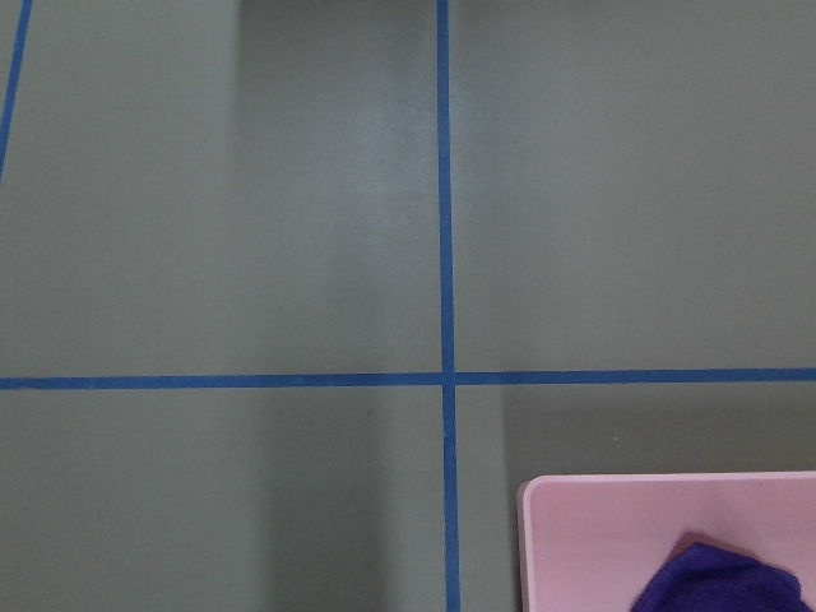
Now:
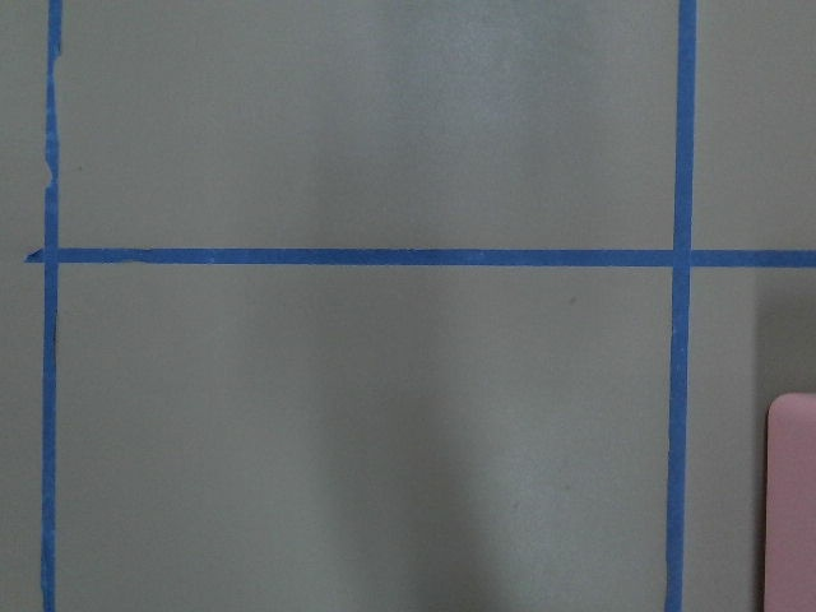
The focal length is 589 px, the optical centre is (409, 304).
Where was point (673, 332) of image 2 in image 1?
[444, 434]
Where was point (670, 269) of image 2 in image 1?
[440, 387]
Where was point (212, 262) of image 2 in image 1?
[91, 387]
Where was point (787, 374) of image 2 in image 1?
[529, 465]
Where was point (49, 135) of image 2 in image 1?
out of view
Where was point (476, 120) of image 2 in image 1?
[300, 280]
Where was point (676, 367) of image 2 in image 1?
[447, 462]
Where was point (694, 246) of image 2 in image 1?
[456, 369]
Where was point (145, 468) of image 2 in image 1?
[16, 565]
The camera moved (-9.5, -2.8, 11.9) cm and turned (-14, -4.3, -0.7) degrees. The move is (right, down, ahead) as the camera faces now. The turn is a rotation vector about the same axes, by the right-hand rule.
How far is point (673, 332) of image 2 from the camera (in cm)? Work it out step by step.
Match in image 1: (444, 434)
Lens distortion: small
Without the rotation = (444, 434) rotated by (14, 4.3, 0.7) degrees = (487, 289)
Parallax in x = 487 - 673 = -186 px
Pixels from centre = 487 - 409 = 78 px
Depth = (focal length · move right - pixels from centre · move ahead) / parallax = (589 · (-9.5) - 78 · 11.9) / (-186) = (-5595.5 - 928.2) / (-186) = -6523.7 / (-186) = 35.1 cm
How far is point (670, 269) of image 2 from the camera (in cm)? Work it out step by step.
Match in image 1: (440, 387)
Lens distortion: small
Without the rotation = (440, 387) rotated by (14, 4.3, 0.7) degrees = (484, 243)
Parallax in x = 484 - 670 = -186 px
Pixels from centre = 484 - 409 = 75 px
Depth = (focal length · move right - pixels from centre · move ahead) / parallax = (589 · (-9.5) - 75 · 11.9) / (-186) = (-5595.5 - 892.5) / (-186) = -6488 / (-186) = 34.9 cm
